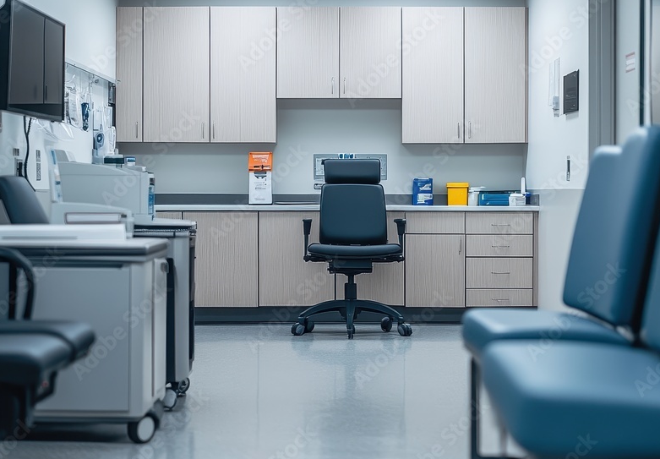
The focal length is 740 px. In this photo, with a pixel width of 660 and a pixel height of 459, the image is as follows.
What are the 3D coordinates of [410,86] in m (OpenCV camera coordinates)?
(0.61, -1.09, 5.61)

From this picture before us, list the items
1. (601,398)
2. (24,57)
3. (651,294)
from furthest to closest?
(24,57) > (651,294) > (601,398)

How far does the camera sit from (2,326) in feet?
6.92

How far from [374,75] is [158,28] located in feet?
5.52

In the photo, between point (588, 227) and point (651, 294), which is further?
point (588, 227)

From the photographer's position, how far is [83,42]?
4815 millimetres

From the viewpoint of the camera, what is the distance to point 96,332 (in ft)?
8.82

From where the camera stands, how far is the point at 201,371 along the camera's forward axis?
13.0 ft

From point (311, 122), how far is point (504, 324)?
4137 mm

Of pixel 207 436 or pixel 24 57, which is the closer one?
pixel 207 436

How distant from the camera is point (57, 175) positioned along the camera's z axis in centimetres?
308

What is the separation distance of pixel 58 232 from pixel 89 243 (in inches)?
4.3

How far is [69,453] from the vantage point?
266cm

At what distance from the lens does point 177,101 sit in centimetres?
561

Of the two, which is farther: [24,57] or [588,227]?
[24,57]

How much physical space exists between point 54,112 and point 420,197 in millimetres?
2866

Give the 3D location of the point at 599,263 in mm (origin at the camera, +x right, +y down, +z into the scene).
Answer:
(725, 91, 1997)

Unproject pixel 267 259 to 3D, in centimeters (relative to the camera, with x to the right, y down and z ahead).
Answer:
(-45, 22, 541)

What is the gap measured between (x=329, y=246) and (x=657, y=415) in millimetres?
3739

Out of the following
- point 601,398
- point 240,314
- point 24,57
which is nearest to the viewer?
point 601,398

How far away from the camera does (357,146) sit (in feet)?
19.5

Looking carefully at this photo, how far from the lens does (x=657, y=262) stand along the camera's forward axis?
167 cm

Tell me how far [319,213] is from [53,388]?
11.3 ft
